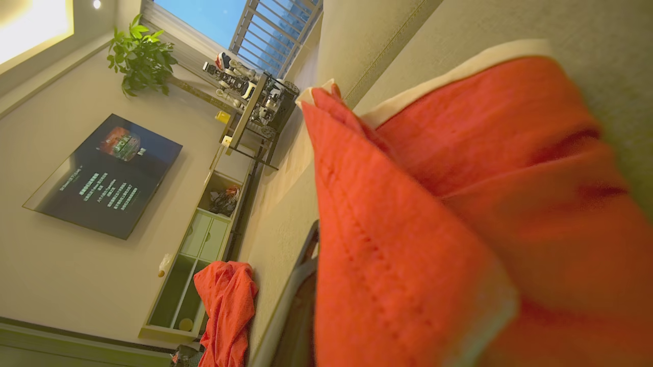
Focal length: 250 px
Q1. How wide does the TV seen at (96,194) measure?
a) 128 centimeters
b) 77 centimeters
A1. b) 77 centimeters

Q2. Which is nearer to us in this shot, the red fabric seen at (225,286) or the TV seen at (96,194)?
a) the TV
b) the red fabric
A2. b) the red fabric

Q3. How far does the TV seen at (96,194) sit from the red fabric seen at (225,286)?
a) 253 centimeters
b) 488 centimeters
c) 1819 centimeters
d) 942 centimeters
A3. a) 253 centimeters

